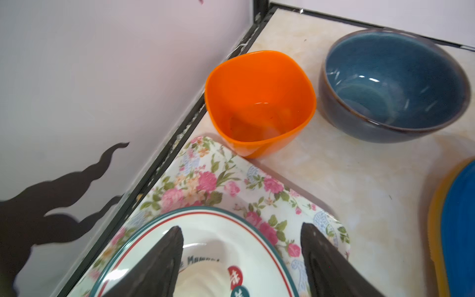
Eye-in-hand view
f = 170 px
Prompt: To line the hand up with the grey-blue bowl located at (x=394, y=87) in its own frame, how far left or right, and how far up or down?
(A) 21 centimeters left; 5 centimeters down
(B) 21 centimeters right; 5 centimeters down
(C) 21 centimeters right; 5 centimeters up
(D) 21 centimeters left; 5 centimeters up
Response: C

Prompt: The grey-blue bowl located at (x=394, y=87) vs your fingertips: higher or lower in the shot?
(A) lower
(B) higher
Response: B

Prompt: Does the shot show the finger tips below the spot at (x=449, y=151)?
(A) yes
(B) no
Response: A

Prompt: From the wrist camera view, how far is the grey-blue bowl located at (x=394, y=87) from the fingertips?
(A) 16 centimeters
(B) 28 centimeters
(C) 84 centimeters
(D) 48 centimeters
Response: B

